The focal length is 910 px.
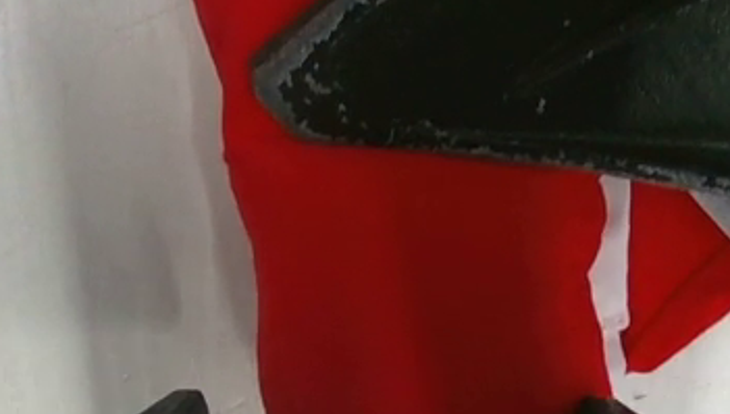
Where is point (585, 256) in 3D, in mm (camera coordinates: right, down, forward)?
(35, 8, 142)

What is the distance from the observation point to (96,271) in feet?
0.52

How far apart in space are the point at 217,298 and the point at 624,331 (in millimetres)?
80

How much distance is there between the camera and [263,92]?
0.427 feet

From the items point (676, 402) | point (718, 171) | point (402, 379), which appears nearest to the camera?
point (718, 171)

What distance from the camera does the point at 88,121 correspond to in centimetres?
15.0

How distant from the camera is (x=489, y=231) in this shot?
0.445 feet

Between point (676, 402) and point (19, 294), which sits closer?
point (19, 294)

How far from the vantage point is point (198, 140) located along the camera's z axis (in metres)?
0.15

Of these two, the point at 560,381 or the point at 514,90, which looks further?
the point at 560,381

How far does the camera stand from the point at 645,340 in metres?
0.17

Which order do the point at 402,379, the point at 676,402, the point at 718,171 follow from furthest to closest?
the point at 676,402, the point at 402,379, the point at 718,171

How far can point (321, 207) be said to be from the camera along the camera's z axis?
0.14m

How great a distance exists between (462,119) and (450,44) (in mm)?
11

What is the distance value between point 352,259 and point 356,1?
3.8 cm

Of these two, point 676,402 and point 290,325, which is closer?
point 290,325

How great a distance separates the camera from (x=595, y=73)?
0.379 ft

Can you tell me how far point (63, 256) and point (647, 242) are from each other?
104 mm

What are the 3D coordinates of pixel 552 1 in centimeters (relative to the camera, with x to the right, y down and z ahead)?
(2.3, -2.5, 11.2)

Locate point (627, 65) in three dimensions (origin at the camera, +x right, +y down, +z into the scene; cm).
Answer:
(3.3, -1.8, 11.4)

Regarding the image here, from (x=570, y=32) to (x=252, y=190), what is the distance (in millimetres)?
53

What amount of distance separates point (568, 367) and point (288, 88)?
0.200ft

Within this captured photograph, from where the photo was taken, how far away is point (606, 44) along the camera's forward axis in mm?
113
